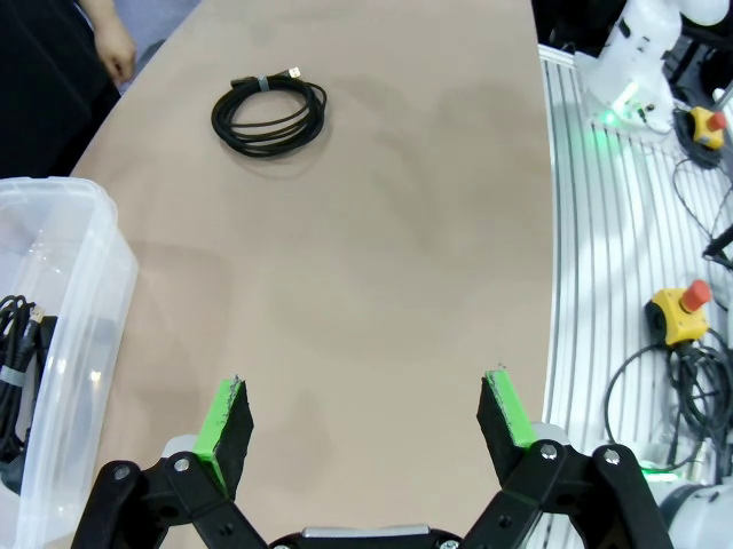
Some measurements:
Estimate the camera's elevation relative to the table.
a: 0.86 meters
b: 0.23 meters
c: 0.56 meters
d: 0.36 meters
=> d
